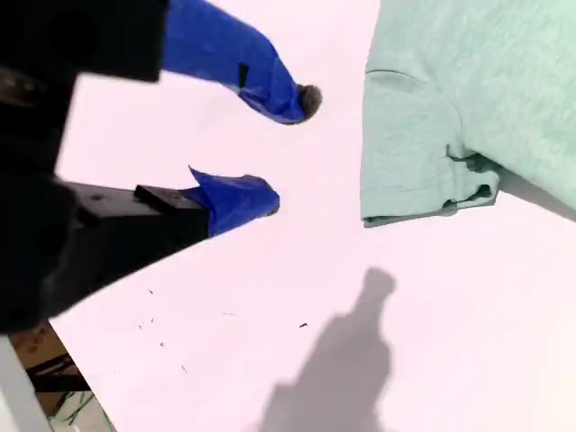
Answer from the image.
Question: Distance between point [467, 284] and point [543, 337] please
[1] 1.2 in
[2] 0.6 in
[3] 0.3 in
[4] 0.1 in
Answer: 1

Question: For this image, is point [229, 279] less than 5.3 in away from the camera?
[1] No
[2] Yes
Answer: 1

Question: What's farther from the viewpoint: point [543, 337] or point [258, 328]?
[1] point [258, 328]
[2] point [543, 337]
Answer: 1

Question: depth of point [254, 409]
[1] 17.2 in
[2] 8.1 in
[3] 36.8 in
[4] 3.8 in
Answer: 2

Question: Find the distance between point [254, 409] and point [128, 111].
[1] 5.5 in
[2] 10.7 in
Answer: 2

